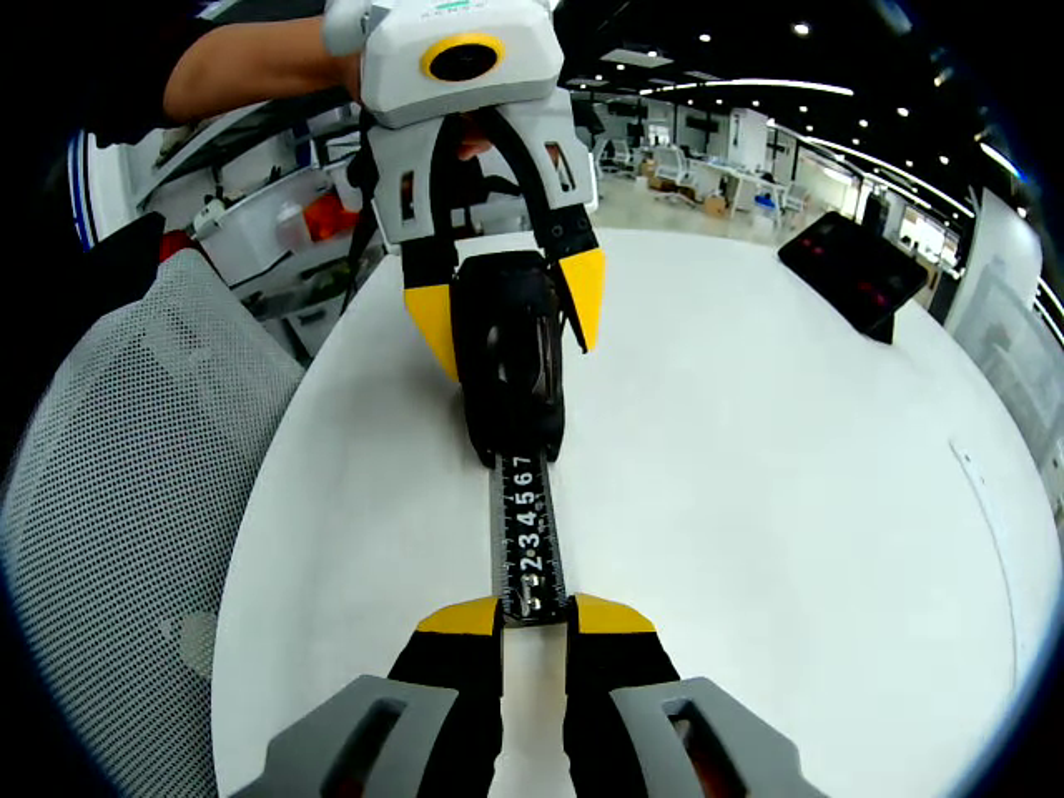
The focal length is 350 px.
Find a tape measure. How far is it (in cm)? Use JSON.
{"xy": [529, 581], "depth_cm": 12.0}
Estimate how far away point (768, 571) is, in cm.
12.3
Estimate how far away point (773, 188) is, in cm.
294.6
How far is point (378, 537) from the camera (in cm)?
14.5
